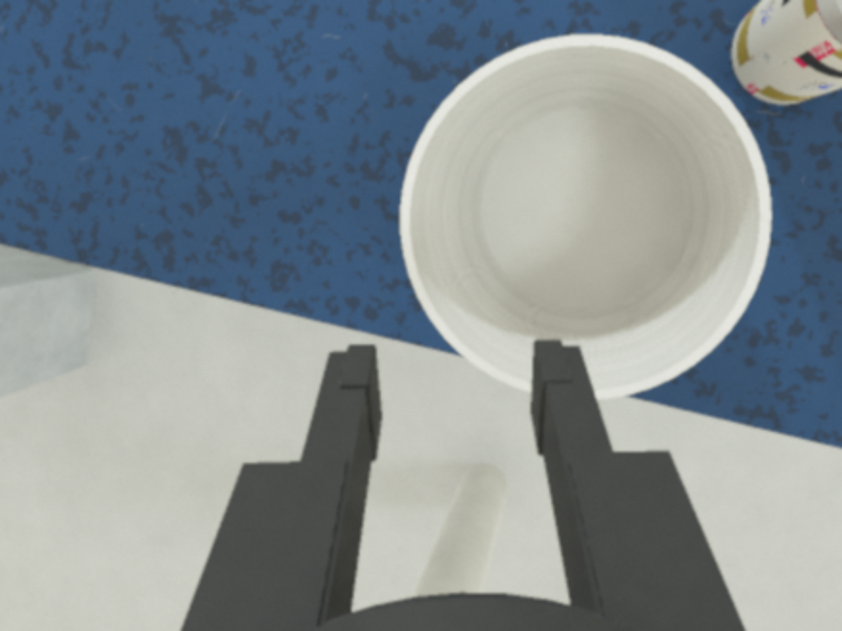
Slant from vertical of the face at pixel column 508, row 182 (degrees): 90°
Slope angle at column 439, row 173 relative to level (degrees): 86°
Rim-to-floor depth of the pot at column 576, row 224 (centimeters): 11.2 cm
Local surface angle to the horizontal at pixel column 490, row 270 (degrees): 80°
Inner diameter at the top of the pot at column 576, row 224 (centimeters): 13.1 cm
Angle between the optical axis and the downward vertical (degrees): 19°
